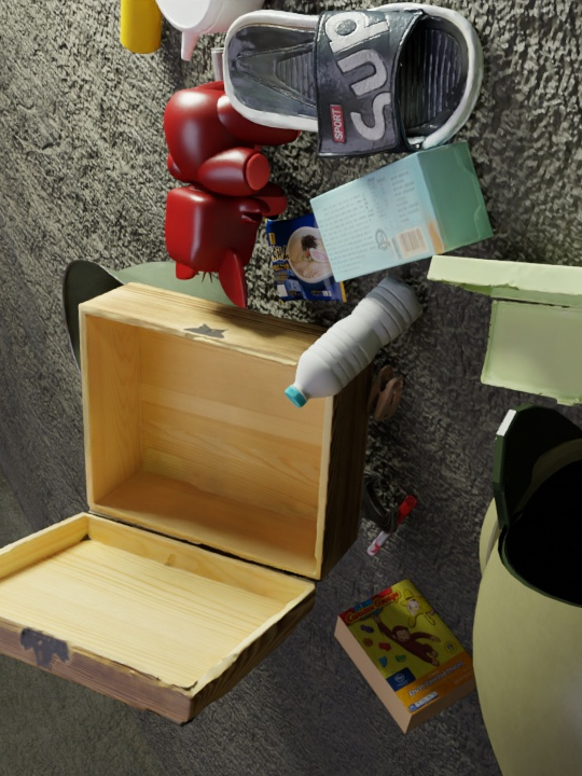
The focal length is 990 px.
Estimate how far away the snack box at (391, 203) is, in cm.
78.4
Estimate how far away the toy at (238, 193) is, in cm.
93.0
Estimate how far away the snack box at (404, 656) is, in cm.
100.1
